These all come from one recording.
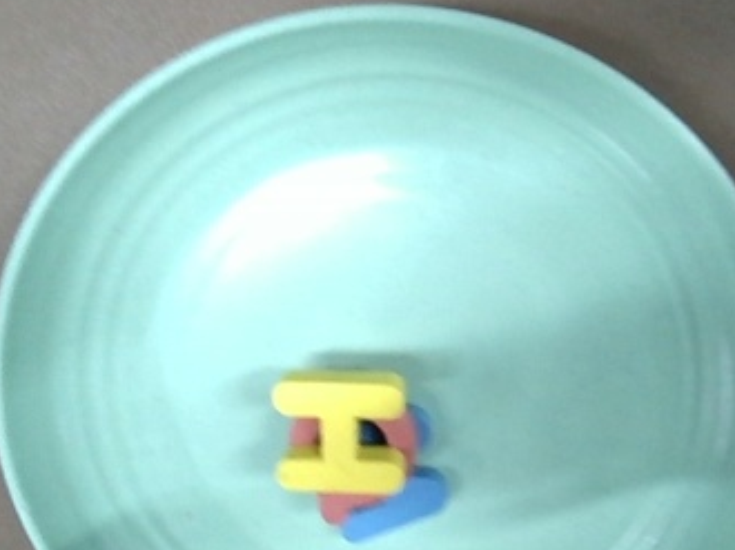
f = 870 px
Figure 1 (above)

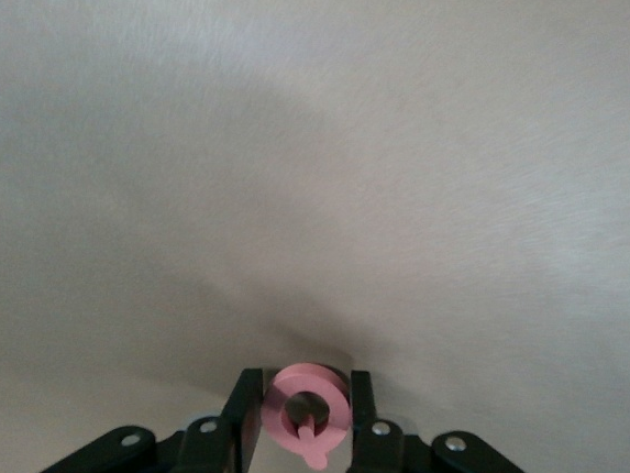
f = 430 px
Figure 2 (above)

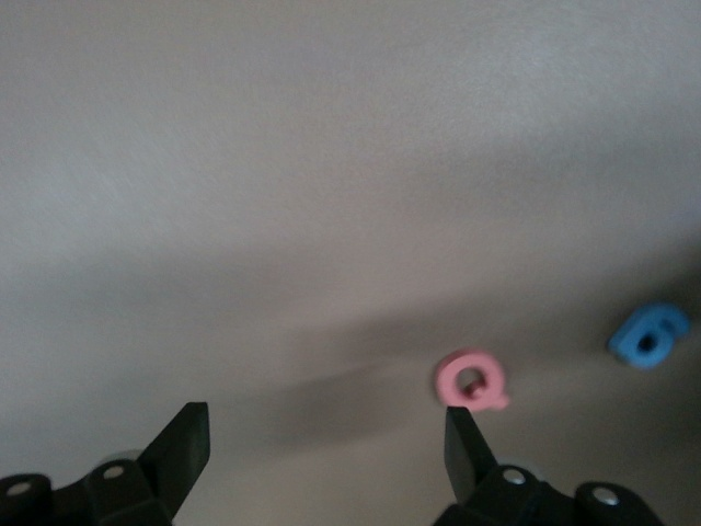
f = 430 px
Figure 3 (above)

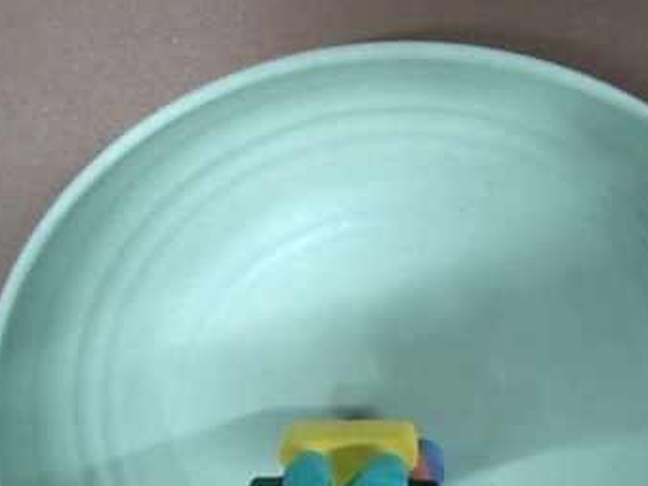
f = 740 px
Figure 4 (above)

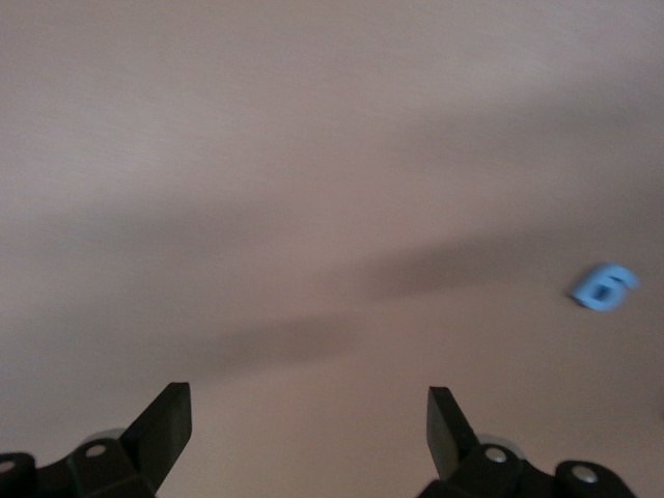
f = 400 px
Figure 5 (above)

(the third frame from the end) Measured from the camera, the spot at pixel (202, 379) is 0.225 meters away.
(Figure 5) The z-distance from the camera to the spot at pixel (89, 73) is 0.236 meters.
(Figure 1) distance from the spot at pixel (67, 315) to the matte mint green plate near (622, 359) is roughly 0.144 meters
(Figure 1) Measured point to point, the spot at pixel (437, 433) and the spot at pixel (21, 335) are 0.110 meters apart.
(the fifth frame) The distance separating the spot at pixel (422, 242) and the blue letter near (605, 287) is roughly 0.124 meters.
